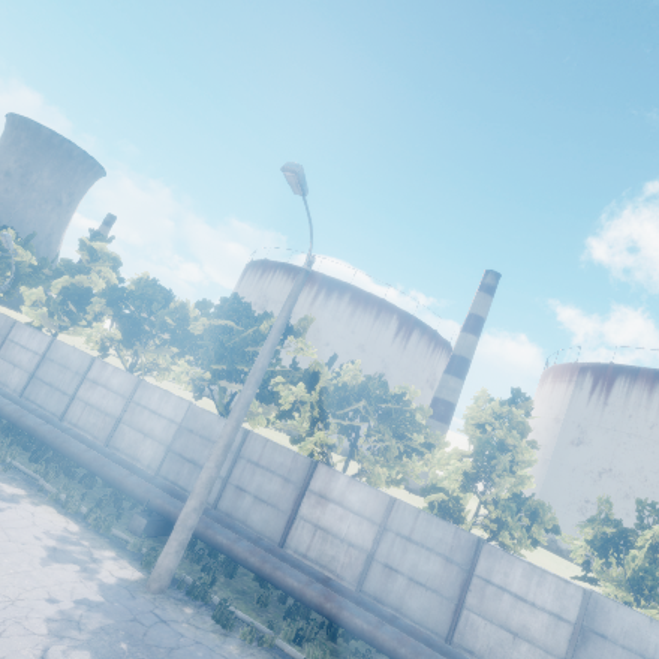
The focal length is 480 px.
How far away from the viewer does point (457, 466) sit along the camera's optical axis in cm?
1699

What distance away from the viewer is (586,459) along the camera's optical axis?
6991cm

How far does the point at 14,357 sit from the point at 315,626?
1938 cm

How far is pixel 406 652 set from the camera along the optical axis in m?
10.8

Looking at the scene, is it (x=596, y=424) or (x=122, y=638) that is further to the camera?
(x=596, y=424)

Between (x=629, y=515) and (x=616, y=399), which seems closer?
(x=629, y=515)

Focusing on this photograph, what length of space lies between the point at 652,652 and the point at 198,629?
35.9 feet

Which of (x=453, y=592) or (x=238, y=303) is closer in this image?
(x=453, y=592)

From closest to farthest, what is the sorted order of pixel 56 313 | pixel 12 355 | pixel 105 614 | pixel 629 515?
pixel 105 614
pixel 12 355
pixel 56 313
pixel 629 515

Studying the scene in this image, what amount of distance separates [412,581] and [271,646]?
187 inches

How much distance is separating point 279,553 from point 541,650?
741 cm

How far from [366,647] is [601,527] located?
311 inches

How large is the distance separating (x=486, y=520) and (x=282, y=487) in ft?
22.8

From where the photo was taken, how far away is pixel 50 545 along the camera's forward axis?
12.0 metres

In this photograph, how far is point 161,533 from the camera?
15167mm

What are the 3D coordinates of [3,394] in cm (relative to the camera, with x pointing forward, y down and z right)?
(2019, 258, -1259)

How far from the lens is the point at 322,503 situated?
15.8 m

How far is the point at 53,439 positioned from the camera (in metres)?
17.0

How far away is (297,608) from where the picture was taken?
13.1m

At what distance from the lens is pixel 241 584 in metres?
13.9

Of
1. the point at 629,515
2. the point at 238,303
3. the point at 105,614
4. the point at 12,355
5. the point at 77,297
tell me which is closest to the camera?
the point at 105,614

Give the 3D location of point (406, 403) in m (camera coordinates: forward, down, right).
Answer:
(19.24, 3.04, 3.23)

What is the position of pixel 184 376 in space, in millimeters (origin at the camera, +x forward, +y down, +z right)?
(21934, 2116, -6225)
